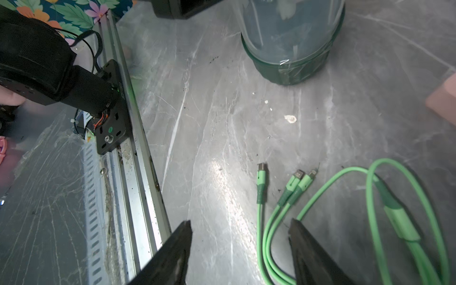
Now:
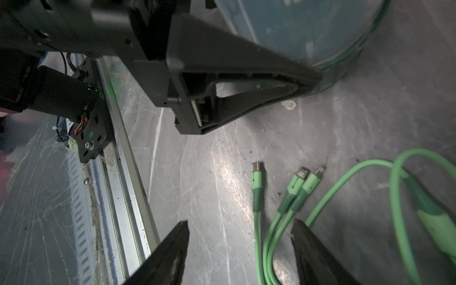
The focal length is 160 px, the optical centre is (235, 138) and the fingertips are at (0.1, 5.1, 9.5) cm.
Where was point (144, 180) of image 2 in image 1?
[159, 174]
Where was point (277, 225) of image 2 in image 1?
[275, 216]
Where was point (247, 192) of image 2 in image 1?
[252, 187]
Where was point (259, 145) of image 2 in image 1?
[265, 149]
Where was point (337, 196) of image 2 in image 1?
[325, 194]
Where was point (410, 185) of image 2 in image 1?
[380, 187]
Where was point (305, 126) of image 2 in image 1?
[303, 137]
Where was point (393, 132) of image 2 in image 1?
[370, 147]
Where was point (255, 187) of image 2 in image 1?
[259, 183]
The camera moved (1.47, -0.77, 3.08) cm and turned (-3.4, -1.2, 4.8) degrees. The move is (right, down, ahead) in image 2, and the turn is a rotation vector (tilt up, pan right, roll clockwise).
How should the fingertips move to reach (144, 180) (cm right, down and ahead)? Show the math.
Match in image 1: (159, 174)
Lens distortion: small
With the camera's turn undone = (159, 174) rotated by (3.4, 1.2, -4.8) degrees = (167, 170)
Disparity in x = 167 − 144 = 23 px
Pixels from centre = 167 − 235 = -68 px
Depth = (focal length × move right − pixels from centre × move ahead) / disparity = (160 × 1.47 − (-68) × 3.08) / 23 = (235.2 − (-209.44)) / 23 = 444.64 / 23 = 19.3 cm
Right of the camera ≈ -11.0 cm
Down from the camera ≈ 4.8 cm
From the fingertips = (right, down, depth) − fingertips = (-11.0, 4.8, 19.3) − (0.1, 5.1, 9.5) = (-11.1, -0.3, 9.8) cm
If I closed now, would that point be between the fingertips? no
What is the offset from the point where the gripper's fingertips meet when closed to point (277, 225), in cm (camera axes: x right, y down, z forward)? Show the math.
Match in image 1: (275, 216)
Lens distortion: small
With the camera's turn undone = (275, 216) rotated by (3.4, 1.2, -4.8) degrees = (283, 201)
Disparity in y = 201 − 225 = -24 px
Pixels from centre = 201 − 138 = 63 px
Depth = (focal length × move down − pixels from centre × move ahead) / disparity = (160 × (-0.77) − 63 × 3.08) / (-24) = (-123.2 − 194.04) / (-24) = -317.24 / (-24) = 13.2 cm
Right of the camera ≈ 3.5 cm
Down from the camera ≈ 6.7 cm
From the fingertips = (right, down, depth) − fingertips = (3.5, 6.7, 13.2) − (0.1, 5.1, 9.5) = (3.4, 1.6, 3.7) cm
If I closed now, would that point be between the fingertips? no
